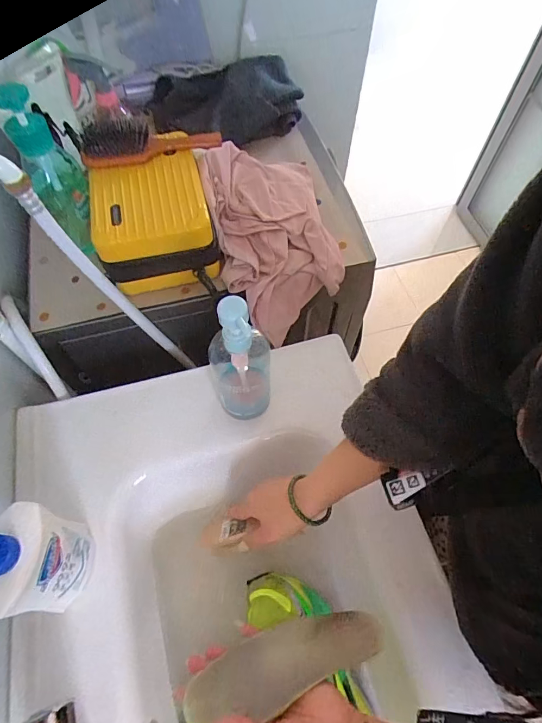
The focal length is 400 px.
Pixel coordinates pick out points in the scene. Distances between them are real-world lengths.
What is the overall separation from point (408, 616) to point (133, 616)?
0.321 m

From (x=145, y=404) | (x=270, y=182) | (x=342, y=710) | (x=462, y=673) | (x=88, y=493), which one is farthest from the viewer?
(x=270, y=182)

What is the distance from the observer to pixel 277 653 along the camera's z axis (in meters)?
0.400

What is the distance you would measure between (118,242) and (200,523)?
38.7 cm

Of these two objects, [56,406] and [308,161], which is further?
[308,161]

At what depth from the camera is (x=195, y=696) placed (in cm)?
38.5

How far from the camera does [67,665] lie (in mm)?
413

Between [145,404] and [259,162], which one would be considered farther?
[259,162]

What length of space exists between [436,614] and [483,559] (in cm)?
11.0

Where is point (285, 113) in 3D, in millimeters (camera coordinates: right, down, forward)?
(27, -450, 730)

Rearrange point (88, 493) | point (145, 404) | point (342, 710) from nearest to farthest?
point (342, 710) → point (88, 493) → point (145, 404)

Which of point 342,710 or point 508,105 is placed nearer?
point 342,710

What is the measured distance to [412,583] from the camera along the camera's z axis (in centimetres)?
45.7

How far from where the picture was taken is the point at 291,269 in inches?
23.35

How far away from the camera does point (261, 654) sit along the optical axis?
0.401 metres

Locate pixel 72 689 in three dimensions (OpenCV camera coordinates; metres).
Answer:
(-0.200, 0.330, 0.405)

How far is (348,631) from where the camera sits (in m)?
0.418

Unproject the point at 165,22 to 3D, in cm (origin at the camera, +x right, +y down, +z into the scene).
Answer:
(-20.5, -65.7, 78.0)

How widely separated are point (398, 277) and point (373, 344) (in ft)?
0.997

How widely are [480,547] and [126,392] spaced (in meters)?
0.460

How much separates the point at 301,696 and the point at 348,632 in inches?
3.12

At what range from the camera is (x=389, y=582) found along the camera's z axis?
46.5 centimetres

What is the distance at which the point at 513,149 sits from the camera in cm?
182.3
